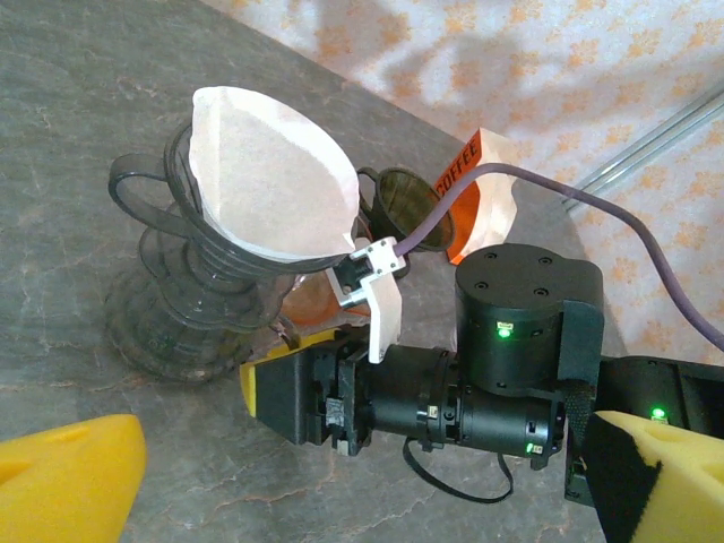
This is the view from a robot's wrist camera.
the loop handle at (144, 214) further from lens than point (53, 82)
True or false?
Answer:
False.
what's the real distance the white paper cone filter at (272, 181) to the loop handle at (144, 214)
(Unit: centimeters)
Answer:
6.7 centimeters.
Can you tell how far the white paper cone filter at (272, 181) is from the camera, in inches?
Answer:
8.5 inches.
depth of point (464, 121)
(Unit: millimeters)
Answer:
798 millimeters.
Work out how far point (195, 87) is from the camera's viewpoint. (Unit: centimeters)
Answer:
49.1 centimeters.
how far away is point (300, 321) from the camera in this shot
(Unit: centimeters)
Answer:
40.5 centimeters.
